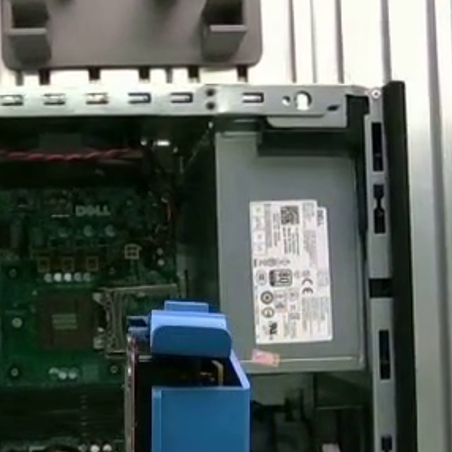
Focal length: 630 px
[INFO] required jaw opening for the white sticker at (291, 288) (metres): 0.042
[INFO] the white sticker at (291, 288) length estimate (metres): 0.077
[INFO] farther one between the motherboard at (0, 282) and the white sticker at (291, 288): motherboard
